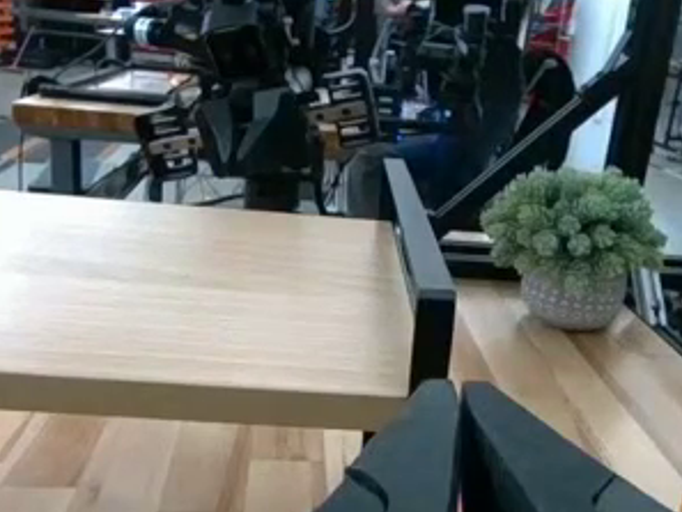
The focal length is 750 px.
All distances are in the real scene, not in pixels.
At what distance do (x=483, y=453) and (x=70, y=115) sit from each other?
176.5cm

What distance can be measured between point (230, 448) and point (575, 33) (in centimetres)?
487.1

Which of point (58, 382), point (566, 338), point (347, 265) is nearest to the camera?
point (58, 382)

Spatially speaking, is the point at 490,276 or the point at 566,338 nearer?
the point at 566,338

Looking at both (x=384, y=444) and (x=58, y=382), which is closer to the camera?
(x=384, y=444)

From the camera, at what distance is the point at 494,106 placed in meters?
2.070

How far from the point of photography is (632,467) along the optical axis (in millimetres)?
449

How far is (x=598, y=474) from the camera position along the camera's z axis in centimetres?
7.2

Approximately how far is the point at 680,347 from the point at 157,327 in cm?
53.6

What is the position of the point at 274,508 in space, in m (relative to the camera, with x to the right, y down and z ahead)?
(-0.034, 0.132, 0.388)

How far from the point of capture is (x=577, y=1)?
4771mm

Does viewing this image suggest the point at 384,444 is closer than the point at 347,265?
Yes

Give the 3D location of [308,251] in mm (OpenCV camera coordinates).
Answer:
(-14, -2, 341)

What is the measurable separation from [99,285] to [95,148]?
70.44 inches

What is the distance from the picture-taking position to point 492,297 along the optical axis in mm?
720

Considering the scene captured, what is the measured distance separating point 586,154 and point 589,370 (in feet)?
1.039

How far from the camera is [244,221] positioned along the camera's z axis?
1.254 feet

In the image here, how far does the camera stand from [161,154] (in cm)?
59.5

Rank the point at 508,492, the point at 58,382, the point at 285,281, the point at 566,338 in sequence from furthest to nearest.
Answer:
the point at 566,338 > the point at 285,281 > the point at 58,382 > the point at 508,492

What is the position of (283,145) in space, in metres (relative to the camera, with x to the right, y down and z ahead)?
(-0.043, -0.084, 0.583)

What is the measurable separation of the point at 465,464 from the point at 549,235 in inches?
22.17

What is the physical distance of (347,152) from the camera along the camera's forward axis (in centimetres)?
55.1

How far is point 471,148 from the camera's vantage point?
2028 mm
